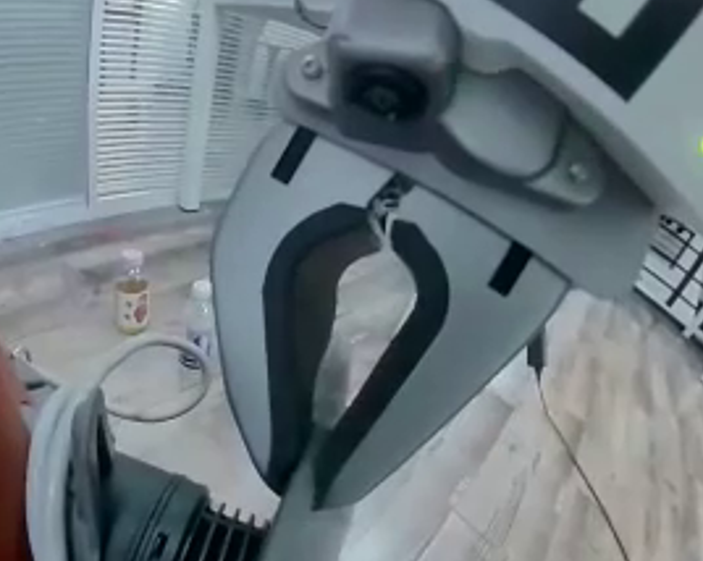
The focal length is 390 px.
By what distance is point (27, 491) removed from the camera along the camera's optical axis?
0.075 metres

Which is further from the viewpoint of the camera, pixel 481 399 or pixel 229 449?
pixel 481 399

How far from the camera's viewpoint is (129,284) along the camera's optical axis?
2.287 feet

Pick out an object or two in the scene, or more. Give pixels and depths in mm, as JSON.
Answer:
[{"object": "floor", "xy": [510, 512], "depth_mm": 682}]

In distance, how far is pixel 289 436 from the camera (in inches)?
4.58

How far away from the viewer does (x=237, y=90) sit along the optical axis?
1388 millimetres

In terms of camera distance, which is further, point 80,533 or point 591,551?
point 591,551

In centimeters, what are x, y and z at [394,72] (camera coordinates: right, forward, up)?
(1.0, 8.4, 4.3)

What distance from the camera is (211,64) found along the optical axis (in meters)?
1.218

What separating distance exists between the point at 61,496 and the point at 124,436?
21.66 inches

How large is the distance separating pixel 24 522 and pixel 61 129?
1.241 m

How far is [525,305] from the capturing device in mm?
107

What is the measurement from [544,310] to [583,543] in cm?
88.7

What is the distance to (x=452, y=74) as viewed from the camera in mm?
90

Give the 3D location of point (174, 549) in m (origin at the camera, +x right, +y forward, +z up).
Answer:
(-0.050, 0.089, -0.077)

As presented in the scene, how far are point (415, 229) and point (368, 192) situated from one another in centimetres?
1.6

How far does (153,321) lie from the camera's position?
2.597ft

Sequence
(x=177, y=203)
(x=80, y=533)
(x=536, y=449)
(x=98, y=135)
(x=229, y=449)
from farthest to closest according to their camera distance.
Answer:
(x=177, y=203)
(x=98, y=135)
(x=536, y=449)
(x=229, y=449)
(x=80, y=533)
